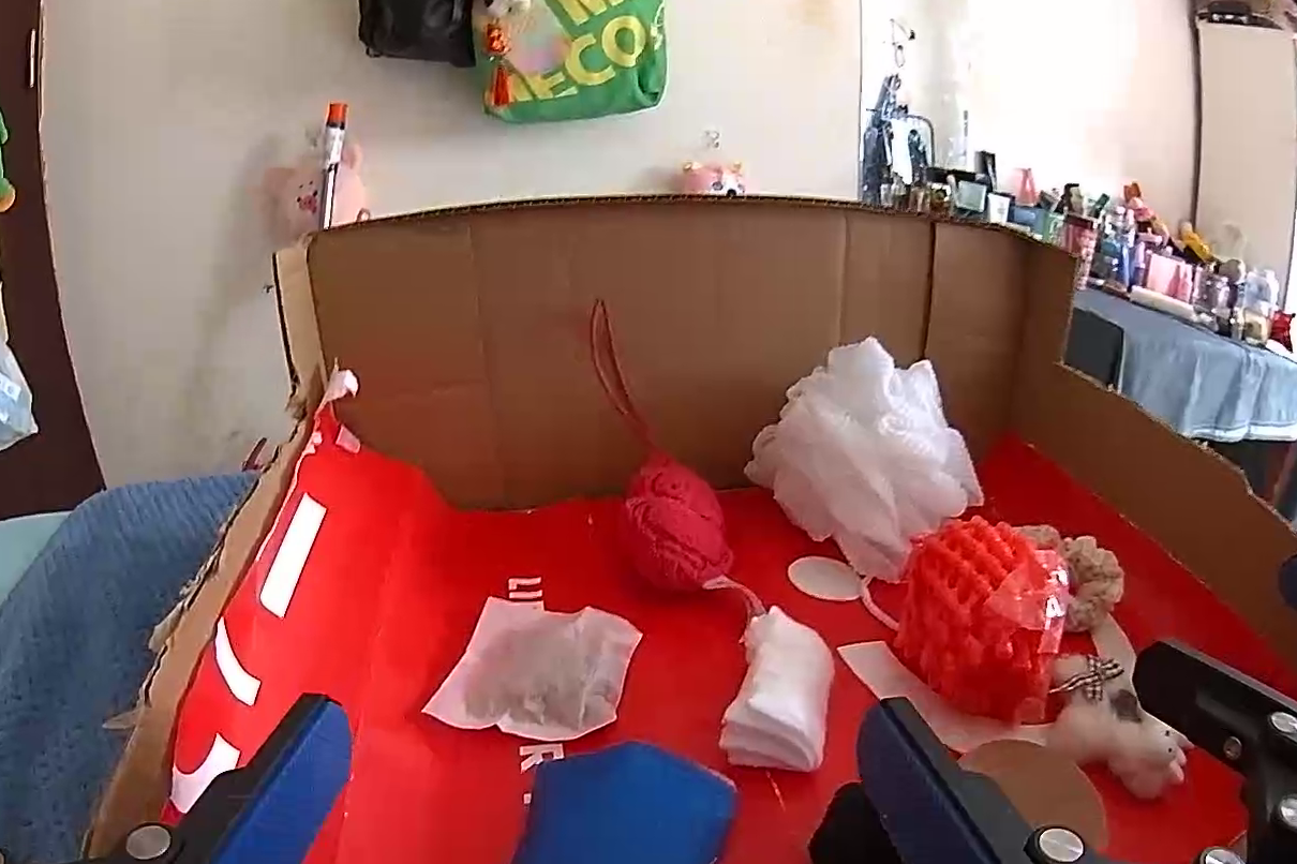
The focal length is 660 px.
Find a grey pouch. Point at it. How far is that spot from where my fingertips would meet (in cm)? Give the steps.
Where the fingertips would meet: pixel (598, 692), depth ≈ 13.1 cm
Grey pouch: pixel (536, 678), depth ≈ 19.7 cm
Forward = object depth - fingertip depth = 19.7 - 13.1 = 6.6 cm
Right of the fingertips ≈ -1.9 cm
Down from the fingertips ≈ 1.4 cm
Total distance = sqrt(forward^2 + right^2 + down^2) = sqrt(6.6^2 + (-1.9)^2 + 1.4^2) = 7.0 cm
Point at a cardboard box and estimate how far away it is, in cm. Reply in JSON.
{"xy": [669, 338], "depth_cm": 27.5}
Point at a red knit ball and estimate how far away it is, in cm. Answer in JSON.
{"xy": [674, 533], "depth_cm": 23.1}
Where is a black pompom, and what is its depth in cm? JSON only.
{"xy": [852, 852], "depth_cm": 12.2}
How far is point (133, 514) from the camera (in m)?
0.308
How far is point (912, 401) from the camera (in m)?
0.249
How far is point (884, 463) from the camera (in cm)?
23.9
